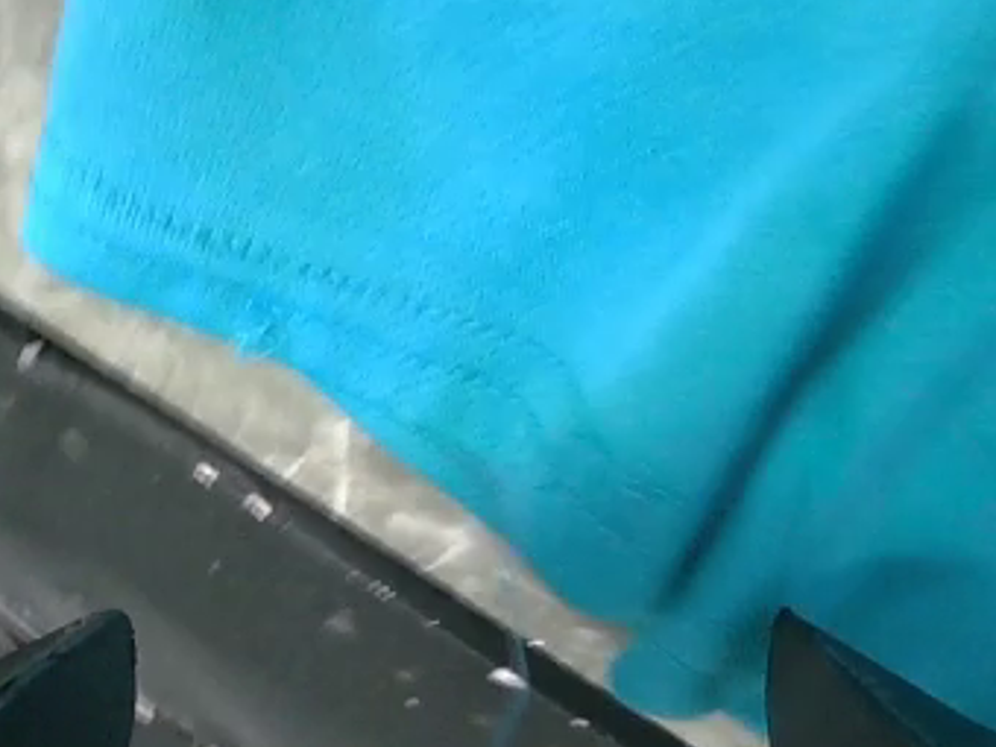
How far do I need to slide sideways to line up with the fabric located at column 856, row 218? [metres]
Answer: right 0.043
